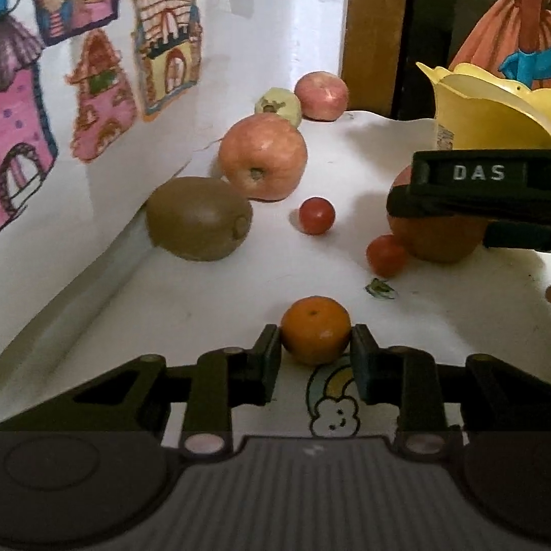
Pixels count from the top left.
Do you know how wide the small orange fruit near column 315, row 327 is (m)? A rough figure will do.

Roughly 0.03 metres.

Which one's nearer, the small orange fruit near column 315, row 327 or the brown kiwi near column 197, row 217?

The small orange fruit is the nearer one.

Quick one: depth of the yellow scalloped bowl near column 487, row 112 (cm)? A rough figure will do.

About 22 centimetres.

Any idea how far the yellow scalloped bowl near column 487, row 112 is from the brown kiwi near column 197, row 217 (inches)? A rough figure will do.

approx 8 inches

